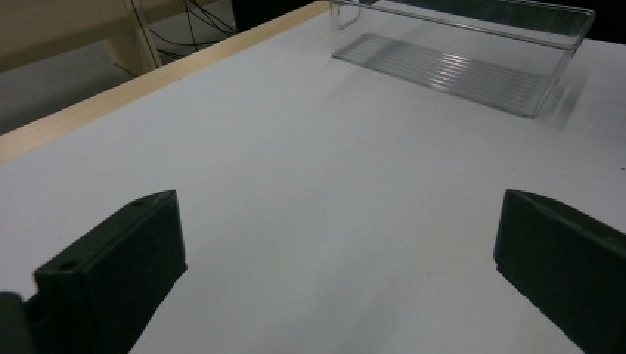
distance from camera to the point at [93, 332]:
5.5 cm
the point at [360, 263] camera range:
21.5 cm
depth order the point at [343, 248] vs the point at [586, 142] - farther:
the point at [586, 142]
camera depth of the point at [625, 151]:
28.4 cm
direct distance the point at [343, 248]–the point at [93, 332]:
17.9 cm
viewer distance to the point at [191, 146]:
30.7 cm
